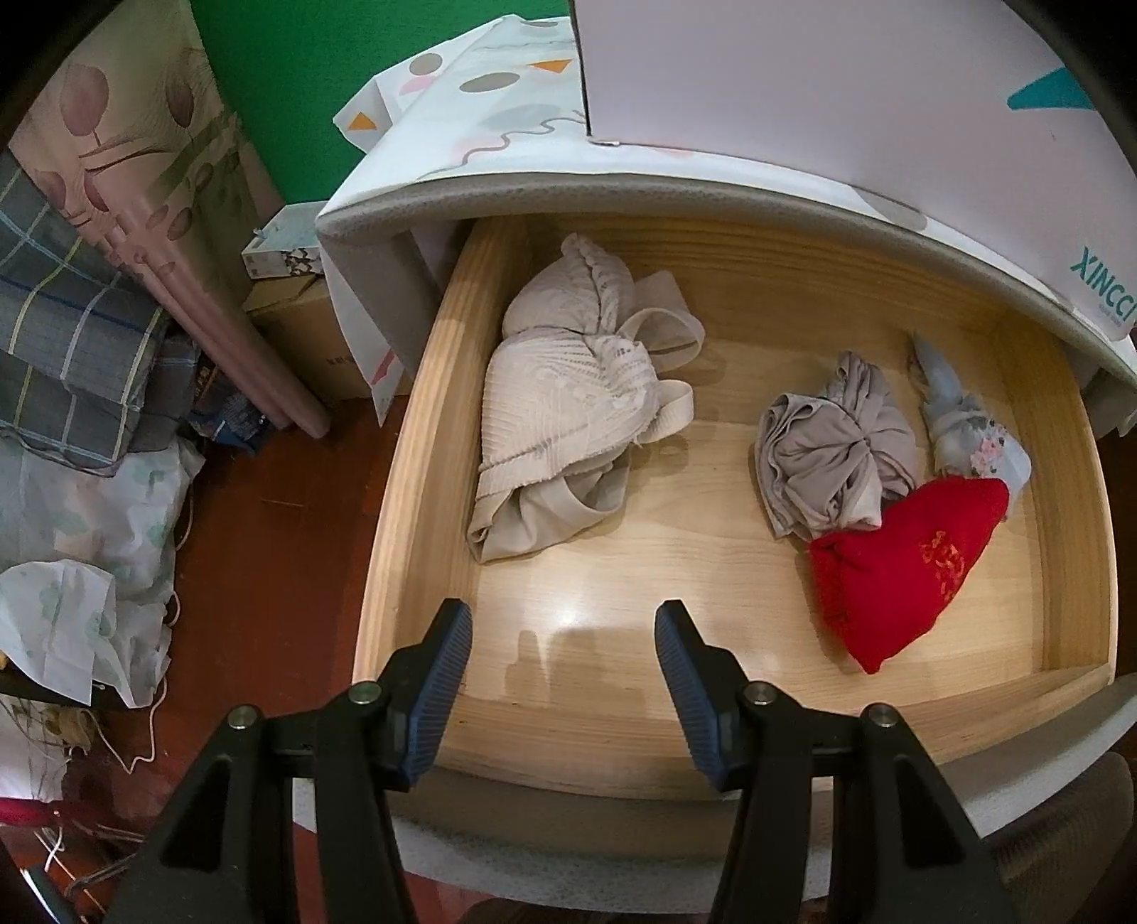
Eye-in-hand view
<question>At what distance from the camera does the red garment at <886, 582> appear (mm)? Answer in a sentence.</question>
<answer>From the lens, the red garment at <886, 582> is about 140 mm away.</answer>
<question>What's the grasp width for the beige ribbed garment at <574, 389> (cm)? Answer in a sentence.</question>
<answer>To fit around the beige ribbed garment at <574, 389>, the fingers should spread 8.9 cm.</answer>
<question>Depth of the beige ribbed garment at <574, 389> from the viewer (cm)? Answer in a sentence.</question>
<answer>The beige ribbed garment at <574, 389> has a depth from the camera of 16.9 cm.</answer>
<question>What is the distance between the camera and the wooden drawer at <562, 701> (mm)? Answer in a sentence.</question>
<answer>In this image, the depth of the wooden drawer at <562, 701> is roughly 185 mm.</answer>
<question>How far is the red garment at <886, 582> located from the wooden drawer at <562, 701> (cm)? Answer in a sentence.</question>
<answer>From the red garment at <886, 582> to the wooden drawer at <562, 701> it is 15.2 cm.</answer>
